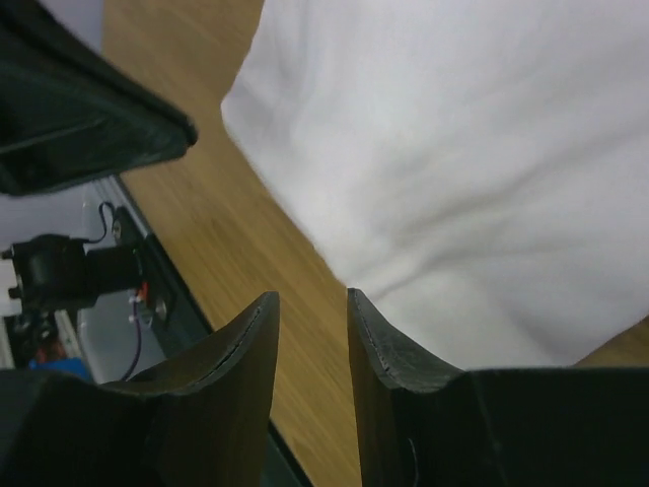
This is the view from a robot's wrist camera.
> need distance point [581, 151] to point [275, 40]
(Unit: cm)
About 18.7 cm.
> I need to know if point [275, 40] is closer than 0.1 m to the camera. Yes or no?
No.
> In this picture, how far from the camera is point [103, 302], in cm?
About 72.4 cm.
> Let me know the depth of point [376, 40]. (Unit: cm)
About 19.2 cm.
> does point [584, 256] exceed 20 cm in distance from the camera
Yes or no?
No.
